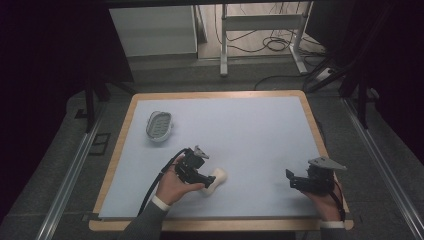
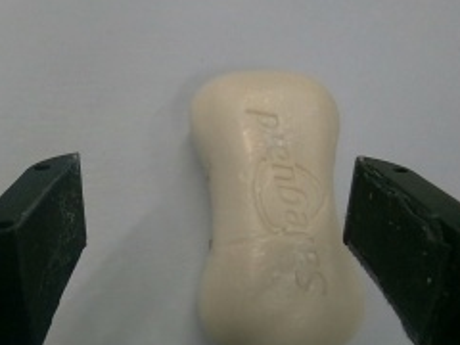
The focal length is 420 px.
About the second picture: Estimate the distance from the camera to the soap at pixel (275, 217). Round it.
0.13 meters
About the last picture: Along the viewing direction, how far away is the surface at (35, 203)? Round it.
0.08 meters
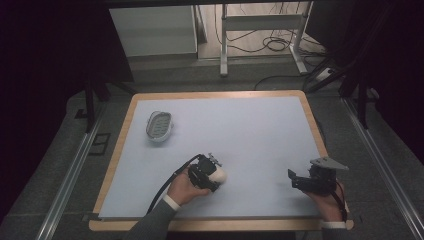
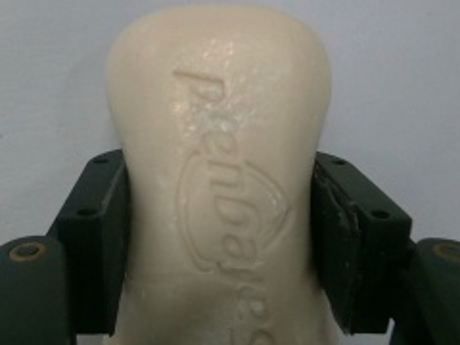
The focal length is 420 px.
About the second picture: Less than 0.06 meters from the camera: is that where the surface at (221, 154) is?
No
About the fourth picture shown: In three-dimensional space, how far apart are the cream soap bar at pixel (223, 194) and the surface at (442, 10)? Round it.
0.10 meters
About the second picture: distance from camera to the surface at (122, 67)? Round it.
0.16 meters
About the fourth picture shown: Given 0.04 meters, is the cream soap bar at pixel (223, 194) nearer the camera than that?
No
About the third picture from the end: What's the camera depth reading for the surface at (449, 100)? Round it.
0.19 meters
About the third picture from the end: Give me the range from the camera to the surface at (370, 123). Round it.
0.18 meters
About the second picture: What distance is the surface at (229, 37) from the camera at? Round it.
0.18 meters
